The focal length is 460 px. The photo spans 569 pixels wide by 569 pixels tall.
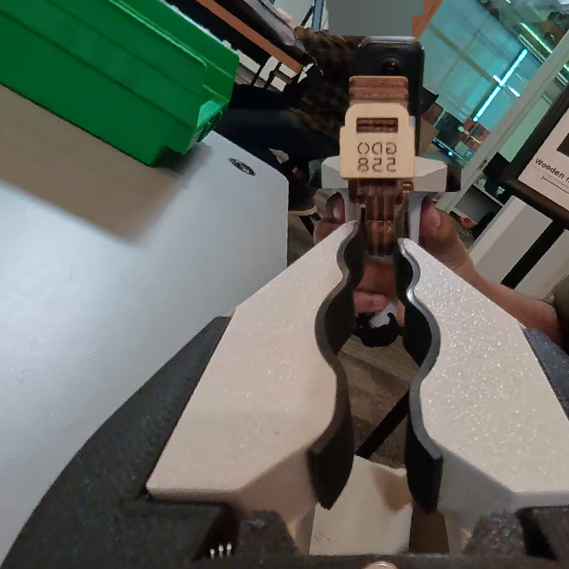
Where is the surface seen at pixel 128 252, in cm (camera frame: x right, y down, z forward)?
(-8.9, -1.9, 30.8)

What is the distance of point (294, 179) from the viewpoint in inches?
82.05

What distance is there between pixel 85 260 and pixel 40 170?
3.64 inches

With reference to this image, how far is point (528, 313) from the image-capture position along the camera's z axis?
378mm

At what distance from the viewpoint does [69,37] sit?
0.379 meters

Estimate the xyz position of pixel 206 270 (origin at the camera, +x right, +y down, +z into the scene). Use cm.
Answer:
(-4.9, -0.9, 33.9)

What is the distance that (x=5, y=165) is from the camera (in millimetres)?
319

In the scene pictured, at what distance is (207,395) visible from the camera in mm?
84

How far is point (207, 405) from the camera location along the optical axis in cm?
8.2

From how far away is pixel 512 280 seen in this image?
2.257 feet

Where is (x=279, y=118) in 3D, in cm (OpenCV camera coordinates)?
(0.3, -70.8, 201.0)

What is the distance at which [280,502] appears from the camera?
6.8cm

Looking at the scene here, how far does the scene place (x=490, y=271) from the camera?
2.843 m

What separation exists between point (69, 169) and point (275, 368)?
0.315 m
